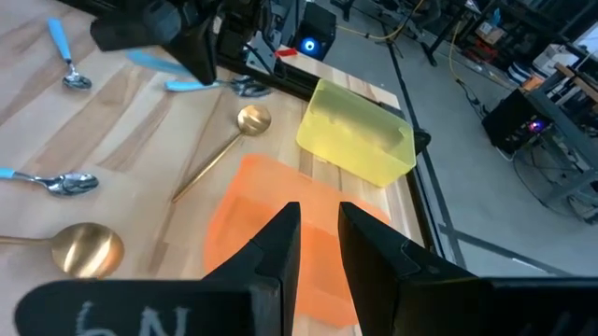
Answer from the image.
Prompt: As the image shows it, is the blue-handled spoon at pixel (76, 82) left or right of the orange bin at pixel (268, 185)?
Response: Left

Prompt: To end up at the orange bin at pixel (268, 185), should the gold spoon at pixel (86, 245) be nudged left or right?
Response: Right

Prompt: Is a 60 cm forward movement of the gripper going to overshoot the orange bin at pixel (268, 185) with the fingertips?
Response: Yep

Prompt: On screen, must the orange bin at pixel (268, 185) move down or up to reach the gold spoon at pixel (86, 245)?
Response: Down

Prompt: To reach the blue-handled spoon at pixel (76, 82), which vertical direction in the picture must the orange bin at pixel (268, 185) travel?
Response: Up

Prompt: Looking at this image, if the gripper moves 30 cm forward, will the fingertips travel beyond the gold spoon at pixel (86, 245)?
Response: Yep

